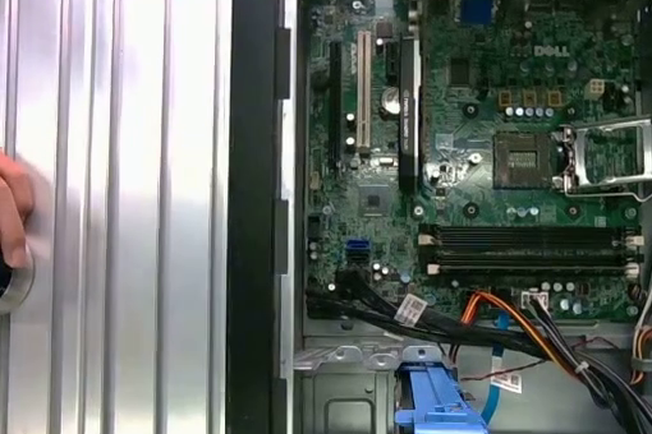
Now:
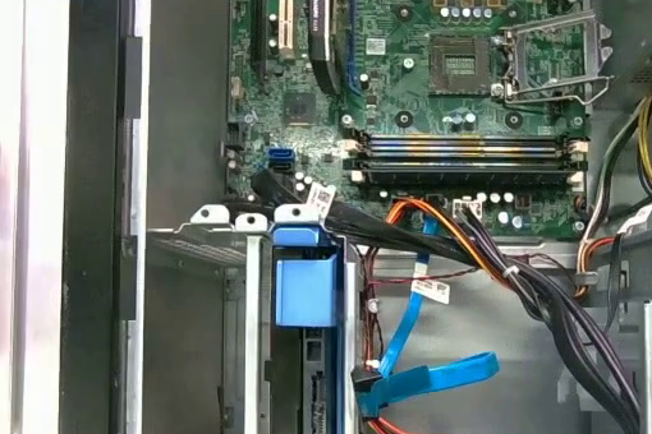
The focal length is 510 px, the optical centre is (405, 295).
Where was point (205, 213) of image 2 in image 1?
[340, 353]
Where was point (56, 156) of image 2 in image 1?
[142, 240]
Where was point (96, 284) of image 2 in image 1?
[255, 426]
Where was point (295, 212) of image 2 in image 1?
[421, 352]
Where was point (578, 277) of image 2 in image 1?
[635, 362]
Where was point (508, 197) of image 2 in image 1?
[569, 286]
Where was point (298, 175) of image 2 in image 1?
[375, 265]
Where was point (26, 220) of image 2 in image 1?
[114, 300]
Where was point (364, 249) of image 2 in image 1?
[447, 347]
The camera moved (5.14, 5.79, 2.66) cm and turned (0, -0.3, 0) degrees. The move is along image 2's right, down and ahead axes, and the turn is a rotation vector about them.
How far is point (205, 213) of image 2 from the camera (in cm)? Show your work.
Same point in image 1: (340, 353)
Lens distortion: small
Without the rotation = (340, 353) rotated by (0, 0.3, 0) degrees = (343, 353)
Disparity in y = 353 - 213 = 140 px
Pixels from centre = 353 - 295 = 58 px
Depth = (focal length × move down - pixels from centre × move ahead) / disparity = (510 × 5.79 - 58 × 2.66) / 140 = (2952.9 - 154.28) / 140 = 2798.62 / 140 = 20.0 cm
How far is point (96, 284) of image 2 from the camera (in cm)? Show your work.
Same point in image 1: (255, 426)
Lens distortion: small
Without the rotation = (255, 426) rotated by (0, 0.3, 0) degrees = (258, 426)
Disparity in x = 258 - 96 = 162 px
Pixels from centre = 258 - 405 = -147 px
Depth = (focal length × move right - pixels from centre × move ahead) / disparity = (510 × 5.14 - (-147) × 2.66) / 162 = (2621.4 - (-391.02)) / 162 = 3012.42 / 162 = 18.6 cm
